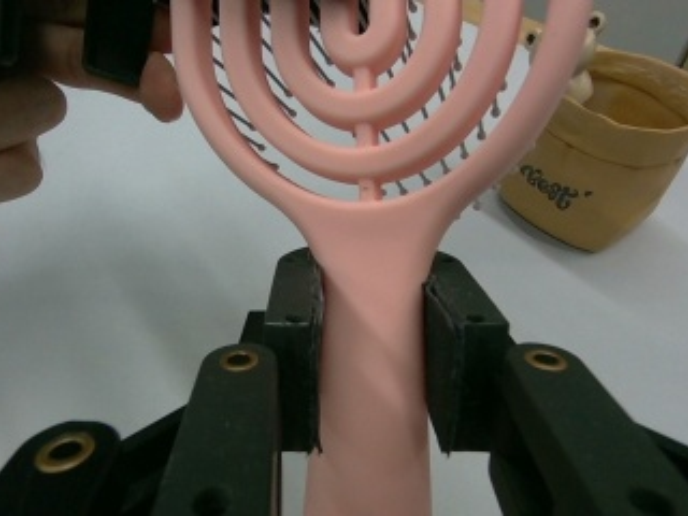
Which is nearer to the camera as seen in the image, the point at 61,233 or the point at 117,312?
the point at 117,312

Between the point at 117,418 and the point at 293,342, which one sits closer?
the point at 293,342

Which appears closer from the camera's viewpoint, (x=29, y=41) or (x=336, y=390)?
(x=336, y=390)

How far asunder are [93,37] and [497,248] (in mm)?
211

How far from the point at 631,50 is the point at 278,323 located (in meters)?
1.565

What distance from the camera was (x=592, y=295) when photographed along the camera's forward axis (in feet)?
0.780

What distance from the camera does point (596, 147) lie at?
214mm

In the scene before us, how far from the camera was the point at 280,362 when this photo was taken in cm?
7.5

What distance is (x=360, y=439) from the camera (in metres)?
0.087

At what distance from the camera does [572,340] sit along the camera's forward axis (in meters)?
0.220

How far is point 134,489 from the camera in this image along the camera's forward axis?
6.1 centimetres

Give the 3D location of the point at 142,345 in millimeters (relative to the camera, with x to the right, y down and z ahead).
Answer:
(-98, 43, 224)

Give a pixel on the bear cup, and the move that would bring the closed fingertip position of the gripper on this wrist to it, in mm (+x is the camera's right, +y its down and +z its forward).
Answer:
[600, 151], offset (111, -54, 101)

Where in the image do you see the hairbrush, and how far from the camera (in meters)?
(370,312), 0.088 meters

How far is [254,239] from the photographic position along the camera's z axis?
0.886ft

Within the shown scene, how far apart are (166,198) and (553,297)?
234 millimetres

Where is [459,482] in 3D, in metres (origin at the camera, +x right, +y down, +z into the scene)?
(0.044, 0.086, 0.180)

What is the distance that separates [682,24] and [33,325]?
4.982 feet

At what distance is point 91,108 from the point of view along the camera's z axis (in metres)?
0.376
